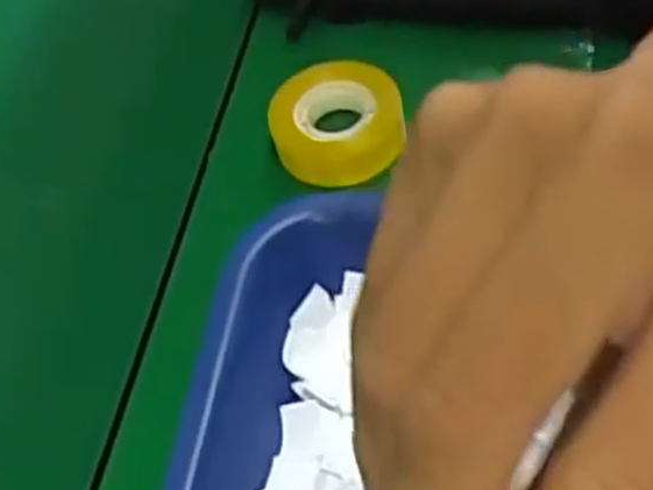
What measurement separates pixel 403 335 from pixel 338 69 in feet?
0.905

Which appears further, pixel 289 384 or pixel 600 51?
pixel 600 51

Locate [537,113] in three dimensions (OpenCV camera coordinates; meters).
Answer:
(0.031, -0.019, 0.129)

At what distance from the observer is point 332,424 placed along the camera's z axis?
307 mm

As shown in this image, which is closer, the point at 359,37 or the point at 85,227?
the point at 359,37

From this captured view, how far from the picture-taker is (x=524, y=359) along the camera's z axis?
4.70 inches

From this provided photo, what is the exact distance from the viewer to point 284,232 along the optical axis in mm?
331

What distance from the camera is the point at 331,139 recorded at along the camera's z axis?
0.378m

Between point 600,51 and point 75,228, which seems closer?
point 600,51

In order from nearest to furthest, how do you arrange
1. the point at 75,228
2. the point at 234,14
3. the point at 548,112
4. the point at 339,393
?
1. the point at 548,112
2. the point at 339,393
3. the point at 234,14
4. the point at 75,228

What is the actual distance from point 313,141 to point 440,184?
0.239 m

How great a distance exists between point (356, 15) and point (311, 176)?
10.6 centimetres

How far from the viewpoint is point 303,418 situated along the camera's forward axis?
30.8 centimetres

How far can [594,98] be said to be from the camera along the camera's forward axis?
125 millimetres

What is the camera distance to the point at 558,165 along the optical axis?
0.125 metres

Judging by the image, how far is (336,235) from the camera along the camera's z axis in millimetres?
336

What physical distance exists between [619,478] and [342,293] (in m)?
0.227

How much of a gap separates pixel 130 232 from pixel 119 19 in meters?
0.194

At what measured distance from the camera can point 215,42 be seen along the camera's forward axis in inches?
30.19

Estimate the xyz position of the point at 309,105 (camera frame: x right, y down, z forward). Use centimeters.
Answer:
(-0.8, -6.3, 39.8)

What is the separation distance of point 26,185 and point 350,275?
55.1 centimetres

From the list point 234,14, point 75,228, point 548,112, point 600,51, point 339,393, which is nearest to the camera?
point 548,112

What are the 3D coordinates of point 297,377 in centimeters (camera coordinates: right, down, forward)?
(-1.0, 4.8, 32.1)
